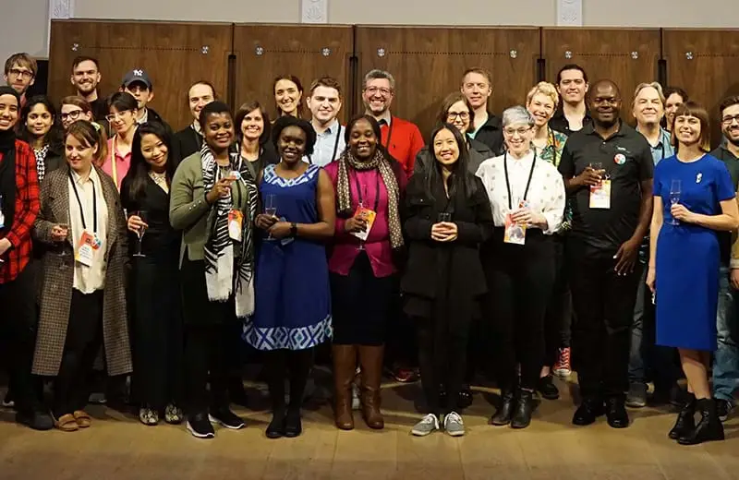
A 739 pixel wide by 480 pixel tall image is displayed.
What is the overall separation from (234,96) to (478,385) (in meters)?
2.56

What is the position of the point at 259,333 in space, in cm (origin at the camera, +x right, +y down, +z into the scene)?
(-47, 40, 352)

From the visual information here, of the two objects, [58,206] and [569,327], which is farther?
[569,327]

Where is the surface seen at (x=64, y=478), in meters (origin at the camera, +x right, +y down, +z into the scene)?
(-1.12, 0.87, 3.05)

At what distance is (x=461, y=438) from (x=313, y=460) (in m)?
0.67

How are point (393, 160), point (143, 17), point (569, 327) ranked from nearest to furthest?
point (393, 160), point (569, 327), point (143, 17)

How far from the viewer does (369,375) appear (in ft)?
12.2

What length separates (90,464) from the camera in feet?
10.5

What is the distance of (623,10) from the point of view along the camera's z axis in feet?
20.8

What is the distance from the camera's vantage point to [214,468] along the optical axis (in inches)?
124

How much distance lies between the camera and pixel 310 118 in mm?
5188

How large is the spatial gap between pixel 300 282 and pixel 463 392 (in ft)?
3.58

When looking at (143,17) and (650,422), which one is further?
(143,17)

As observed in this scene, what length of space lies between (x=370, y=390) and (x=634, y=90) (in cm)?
300

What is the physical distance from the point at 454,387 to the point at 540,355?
412mm

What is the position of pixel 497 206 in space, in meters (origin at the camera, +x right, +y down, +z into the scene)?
(0.56, -0.15, 3.68)

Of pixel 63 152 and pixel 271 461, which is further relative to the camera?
pixel 63 152

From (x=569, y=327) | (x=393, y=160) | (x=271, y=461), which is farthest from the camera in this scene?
(x=569, y=327)

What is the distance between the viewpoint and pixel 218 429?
365 cm

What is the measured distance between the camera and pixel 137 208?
369 centimetres

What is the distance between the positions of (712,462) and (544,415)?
0.81 meters

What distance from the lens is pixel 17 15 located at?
21.0ft

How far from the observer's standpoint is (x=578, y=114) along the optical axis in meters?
4.56
